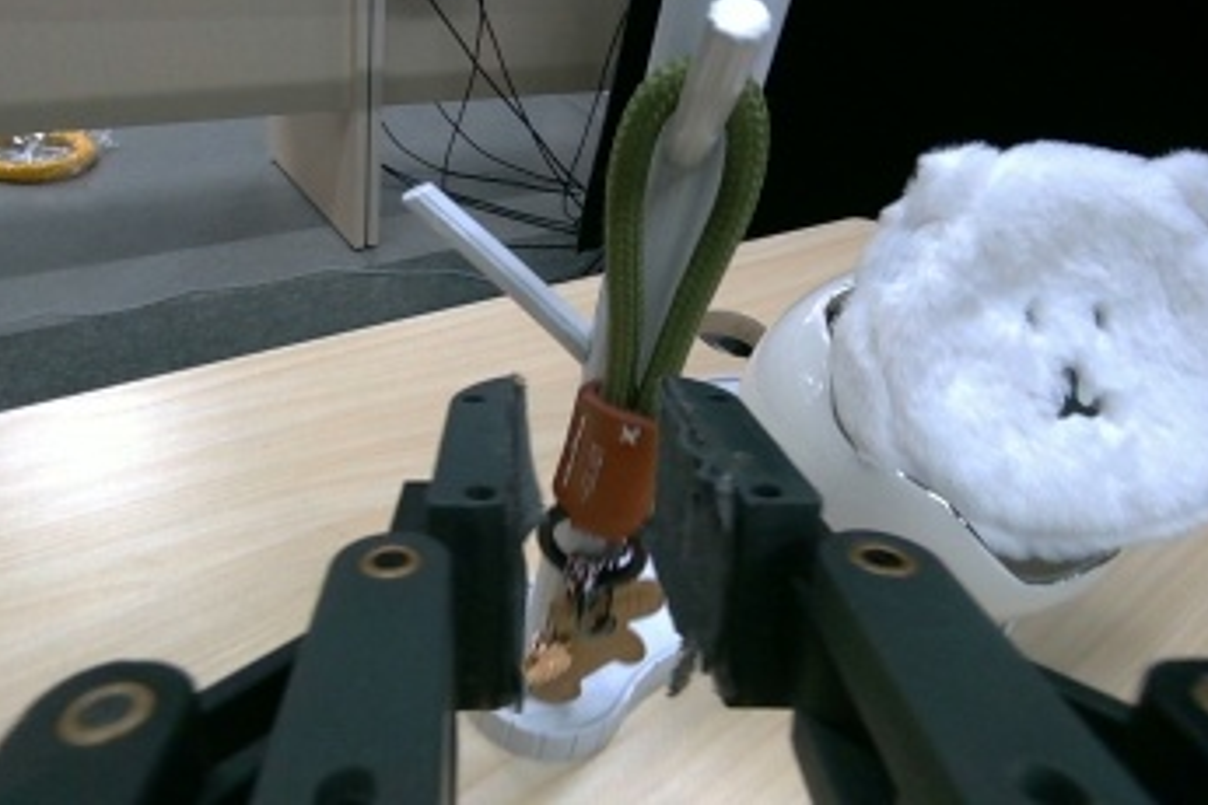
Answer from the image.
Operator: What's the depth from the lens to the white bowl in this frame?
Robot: About 0.254 m
